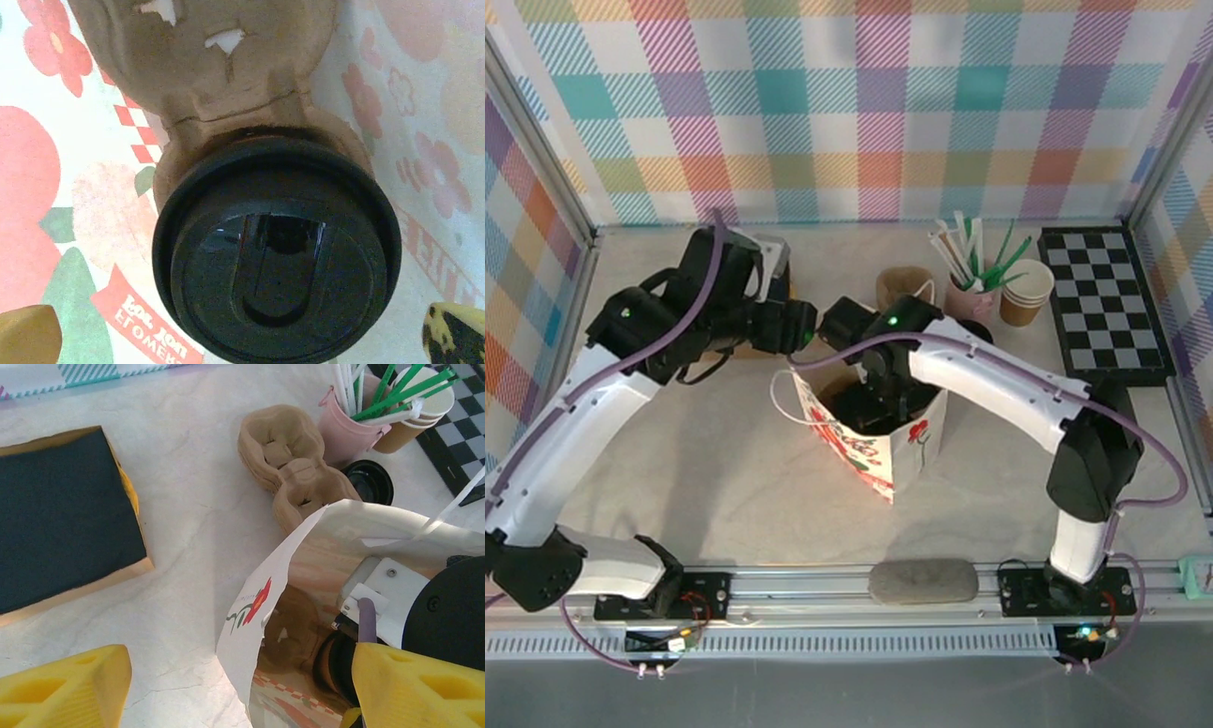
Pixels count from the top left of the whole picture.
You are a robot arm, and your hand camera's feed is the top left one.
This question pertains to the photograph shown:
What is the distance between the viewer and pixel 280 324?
128 mm

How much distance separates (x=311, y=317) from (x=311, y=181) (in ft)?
0.16

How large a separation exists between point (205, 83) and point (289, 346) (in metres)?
0.13

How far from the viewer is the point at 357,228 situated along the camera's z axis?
0.375 ft

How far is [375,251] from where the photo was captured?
0.386 ft

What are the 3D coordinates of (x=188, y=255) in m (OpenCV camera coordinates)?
(-0.018, 0.024, 0.119)

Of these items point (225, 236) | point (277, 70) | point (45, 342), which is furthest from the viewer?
point (277, 70)

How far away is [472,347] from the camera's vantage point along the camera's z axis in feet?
0.25

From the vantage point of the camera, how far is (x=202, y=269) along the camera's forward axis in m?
0.12

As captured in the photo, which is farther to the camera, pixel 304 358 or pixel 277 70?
pixel 277 70

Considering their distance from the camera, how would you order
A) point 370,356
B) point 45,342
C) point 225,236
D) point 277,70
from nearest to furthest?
1. point 45,342
2. point 225,236
3. point 277,70
4. point 370,356

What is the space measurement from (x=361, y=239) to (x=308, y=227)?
0.02 metres

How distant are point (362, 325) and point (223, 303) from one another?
4.9 cm

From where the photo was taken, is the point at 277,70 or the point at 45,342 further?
the point at 277,70

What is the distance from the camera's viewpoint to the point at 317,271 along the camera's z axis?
119mm

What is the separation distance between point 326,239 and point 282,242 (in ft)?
0.05

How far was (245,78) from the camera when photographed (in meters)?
0.19

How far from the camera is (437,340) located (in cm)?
8.8

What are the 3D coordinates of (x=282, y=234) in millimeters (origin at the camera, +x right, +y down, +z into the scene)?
(12, 16, 115)

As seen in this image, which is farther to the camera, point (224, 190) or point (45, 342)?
point (224, 190)

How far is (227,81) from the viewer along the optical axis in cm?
19.0

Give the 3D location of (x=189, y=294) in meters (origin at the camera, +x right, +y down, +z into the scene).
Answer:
(-0.018, 0.038, 0.125)

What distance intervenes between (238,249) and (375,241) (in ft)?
0.14
